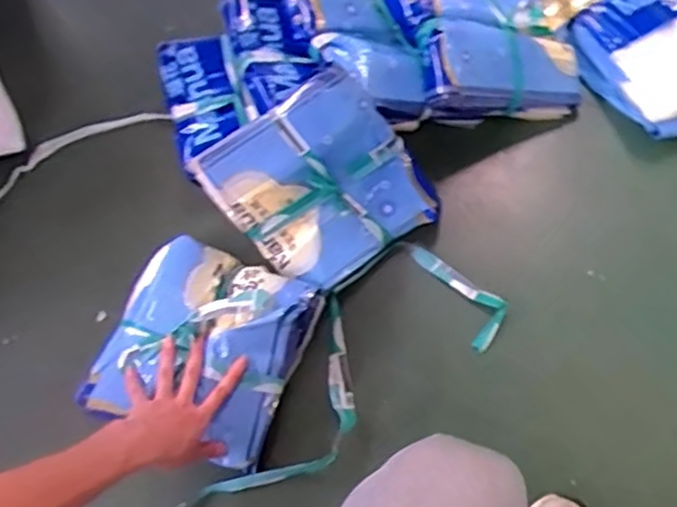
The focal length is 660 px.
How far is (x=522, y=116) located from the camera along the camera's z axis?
0.887 metres

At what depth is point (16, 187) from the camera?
981 mm

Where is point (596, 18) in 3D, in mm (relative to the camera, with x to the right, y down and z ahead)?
(365, -335, 900)

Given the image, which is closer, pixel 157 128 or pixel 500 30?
pixel 500 30

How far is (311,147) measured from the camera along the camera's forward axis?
0.781m

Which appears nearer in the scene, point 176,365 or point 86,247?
point 176,365

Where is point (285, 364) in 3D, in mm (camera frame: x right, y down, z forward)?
(-58, 128, 775)

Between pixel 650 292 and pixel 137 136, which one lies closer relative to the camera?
pixel 650 292

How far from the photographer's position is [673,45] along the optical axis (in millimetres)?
851

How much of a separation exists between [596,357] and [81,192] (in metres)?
0.725

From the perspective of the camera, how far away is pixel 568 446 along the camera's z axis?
742mm

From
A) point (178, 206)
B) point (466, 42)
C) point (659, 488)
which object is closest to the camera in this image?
point (659, 488)

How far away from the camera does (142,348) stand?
0.788m

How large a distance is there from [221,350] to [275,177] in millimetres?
208

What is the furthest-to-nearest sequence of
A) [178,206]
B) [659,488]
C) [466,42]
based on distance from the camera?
1. [178,206]
2. [466,42]
3. [659,488]

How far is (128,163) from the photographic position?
936 millimetres

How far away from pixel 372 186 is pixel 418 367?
8.92 inches

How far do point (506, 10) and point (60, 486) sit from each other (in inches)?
30.48

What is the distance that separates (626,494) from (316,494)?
0.355 metres

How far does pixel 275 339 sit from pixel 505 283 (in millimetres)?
296

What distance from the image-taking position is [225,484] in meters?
0.768

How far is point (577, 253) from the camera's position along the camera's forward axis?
827 mm

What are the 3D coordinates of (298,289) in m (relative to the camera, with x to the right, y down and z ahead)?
(-0.043, 0.041, 0.776)
